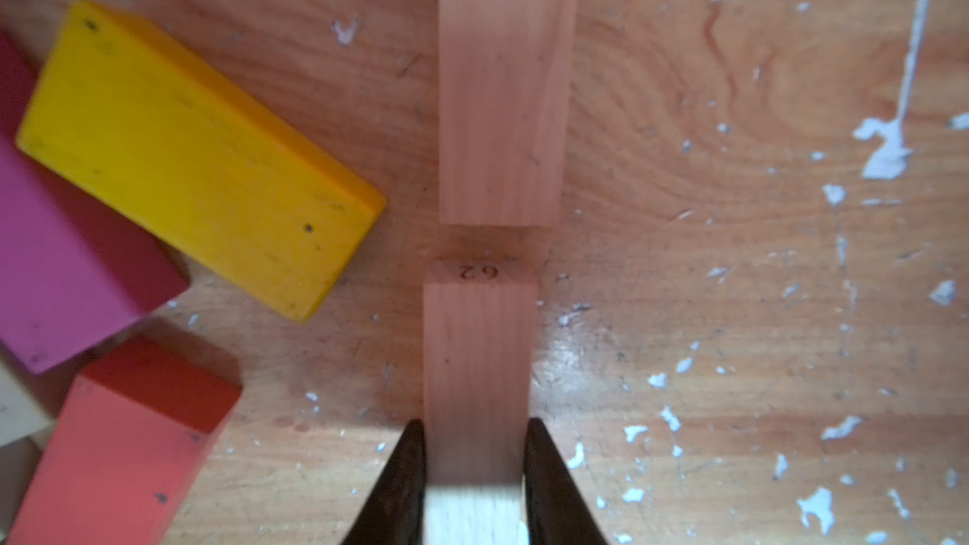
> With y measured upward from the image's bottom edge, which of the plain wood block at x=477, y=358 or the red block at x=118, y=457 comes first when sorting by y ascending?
The red block
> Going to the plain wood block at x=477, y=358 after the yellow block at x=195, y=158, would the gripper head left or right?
Right
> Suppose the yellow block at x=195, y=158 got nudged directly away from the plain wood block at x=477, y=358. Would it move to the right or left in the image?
Left
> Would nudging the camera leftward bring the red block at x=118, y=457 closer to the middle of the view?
Yes
